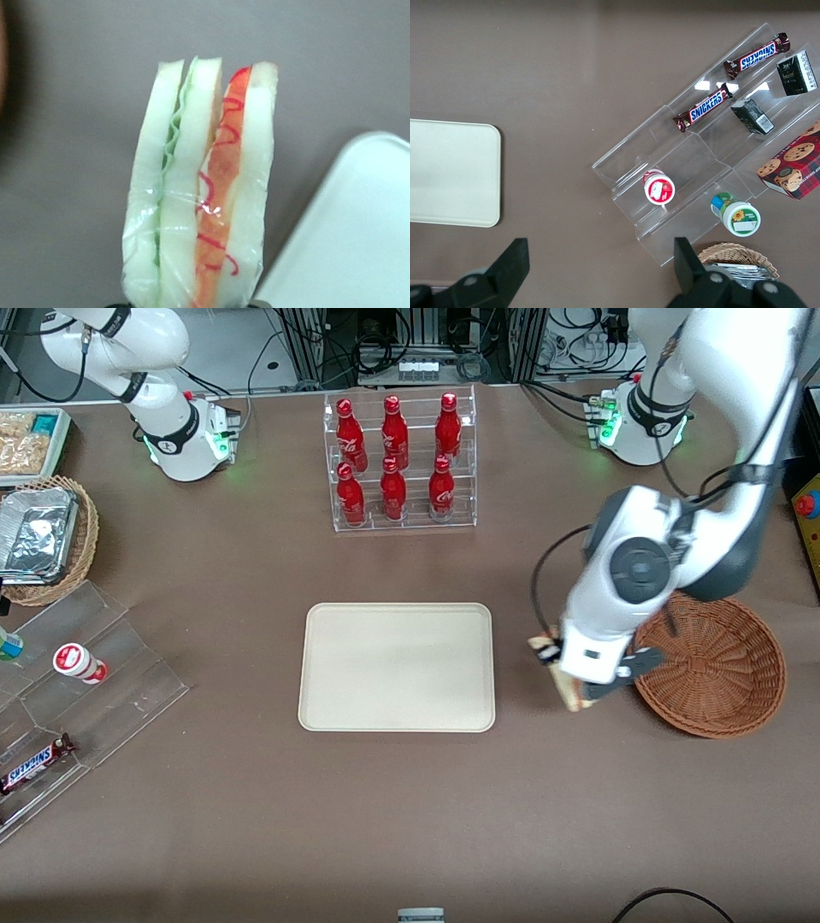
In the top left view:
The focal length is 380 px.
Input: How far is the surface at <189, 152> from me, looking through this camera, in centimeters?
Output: 14.2 centimeters.
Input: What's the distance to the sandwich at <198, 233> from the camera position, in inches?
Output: 4.9 inches.
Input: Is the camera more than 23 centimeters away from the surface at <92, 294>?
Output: Yes.
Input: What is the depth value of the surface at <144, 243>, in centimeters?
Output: 12.5 centimeters.
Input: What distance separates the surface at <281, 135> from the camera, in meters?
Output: 0.321 meters.
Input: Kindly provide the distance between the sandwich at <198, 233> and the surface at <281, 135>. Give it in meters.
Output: 0.212 meters.
